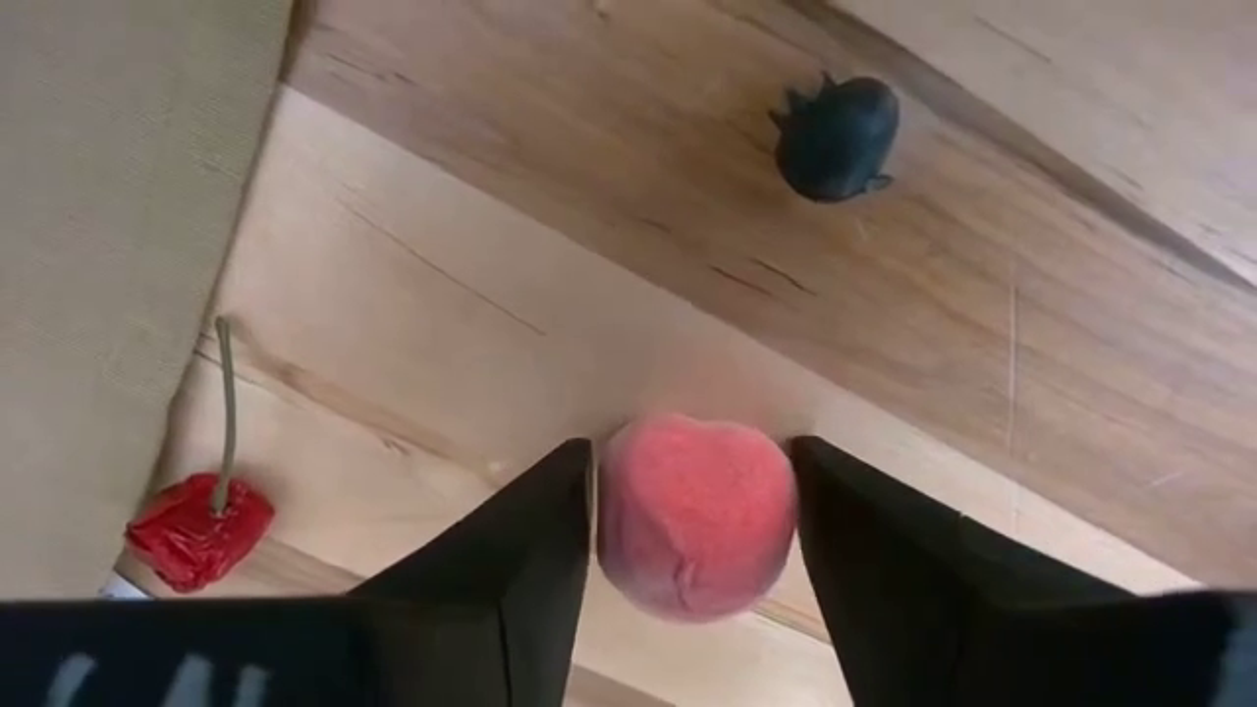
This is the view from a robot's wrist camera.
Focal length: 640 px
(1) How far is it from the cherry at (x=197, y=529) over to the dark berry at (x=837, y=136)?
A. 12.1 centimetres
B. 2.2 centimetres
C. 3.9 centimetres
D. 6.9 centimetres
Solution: A. 12.1 centimetres
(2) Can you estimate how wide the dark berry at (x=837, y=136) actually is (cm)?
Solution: 1.4 centimetres
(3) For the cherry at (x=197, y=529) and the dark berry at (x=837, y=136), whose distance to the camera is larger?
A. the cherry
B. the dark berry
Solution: A. the cherry
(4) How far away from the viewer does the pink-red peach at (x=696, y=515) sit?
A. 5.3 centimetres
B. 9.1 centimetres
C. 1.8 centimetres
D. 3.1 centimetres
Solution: B. 9.1 centimetres
